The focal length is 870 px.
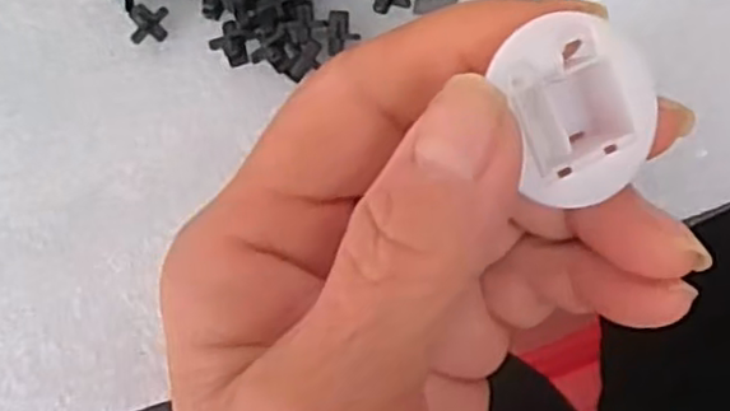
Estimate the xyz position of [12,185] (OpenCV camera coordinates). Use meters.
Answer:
(-0.086, -0.005, 0.217)

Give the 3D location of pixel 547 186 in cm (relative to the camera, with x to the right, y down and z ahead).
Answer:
(3.1, -0.3, 14.6)

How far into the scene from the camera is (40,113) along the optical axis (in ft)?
0.709

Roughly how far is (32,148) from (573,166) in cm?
13.6

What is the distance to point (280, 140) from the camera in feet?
0.502

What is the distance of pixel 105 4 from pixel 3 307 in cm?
7.7

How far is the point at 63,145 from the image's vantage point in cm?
21.5

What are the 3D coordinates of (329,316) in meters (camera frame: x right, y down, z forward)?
(-0.005, 0.017, 0.132)

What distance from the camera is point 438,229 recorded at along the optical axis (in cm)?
13.2

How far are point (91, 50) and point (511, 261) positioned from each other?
0.115 m

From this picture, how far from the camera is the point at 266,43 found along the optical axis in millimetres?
201

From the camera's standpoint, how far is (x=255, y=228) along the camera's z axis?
0.148 metres

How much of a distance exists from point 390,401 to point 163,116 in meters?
0.107

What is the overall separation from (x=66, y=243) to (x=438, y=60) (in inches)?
4.37

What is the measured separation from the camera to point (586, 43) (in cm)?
14.6

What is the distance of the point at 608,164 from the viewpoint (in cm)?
15.0

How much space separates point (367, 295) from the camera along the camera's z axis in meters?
0.131

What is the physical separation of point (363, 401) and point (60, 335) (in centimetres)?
10.9
